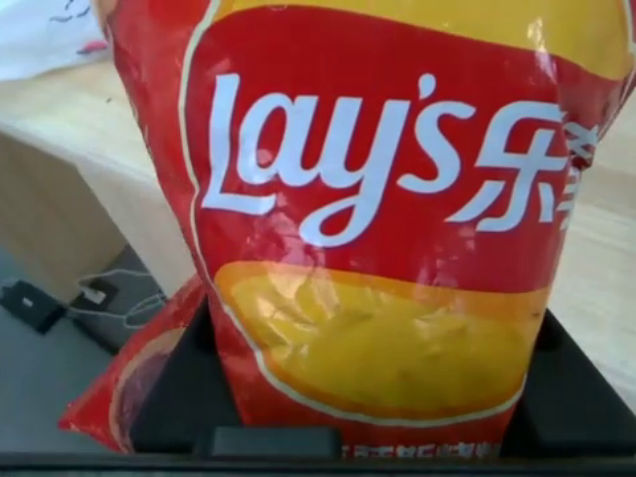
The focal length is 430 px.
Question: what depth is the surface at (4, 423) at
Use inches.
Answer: 45.3 inches

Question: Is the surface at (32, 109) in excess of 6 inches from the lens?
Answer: yes

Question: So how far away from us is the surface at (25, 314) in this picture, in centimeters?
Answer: 130.3 centimeters

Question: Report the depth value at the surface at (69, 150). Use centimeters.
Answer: 32.6 centimeters

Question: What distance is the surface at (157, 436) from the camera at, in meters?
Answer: 0.068 meters

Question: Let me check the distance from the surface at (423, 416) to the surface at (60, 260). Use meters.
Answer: 1.383 meters

